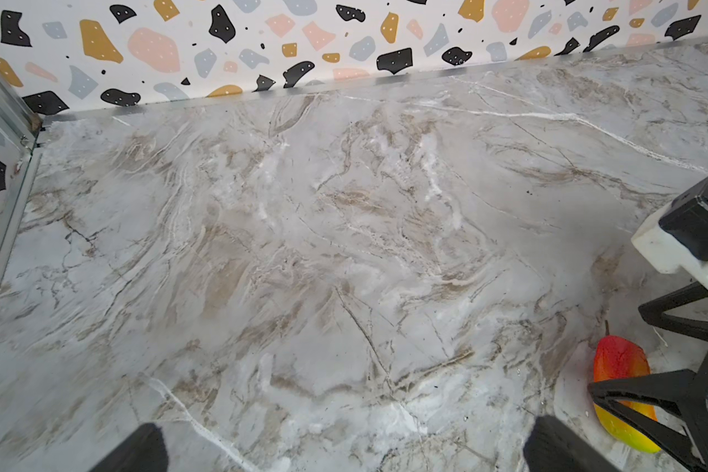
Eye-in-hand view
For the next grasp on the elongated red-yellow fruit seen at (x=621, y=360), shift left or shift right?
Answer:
right
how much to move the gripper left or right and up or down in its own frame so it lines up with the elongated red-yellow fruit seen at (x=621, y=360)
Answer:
right: 0.223 m / down: 0.133 m
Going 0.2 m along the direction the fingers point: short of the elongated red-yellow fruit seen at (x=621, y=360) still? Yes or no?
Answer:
no
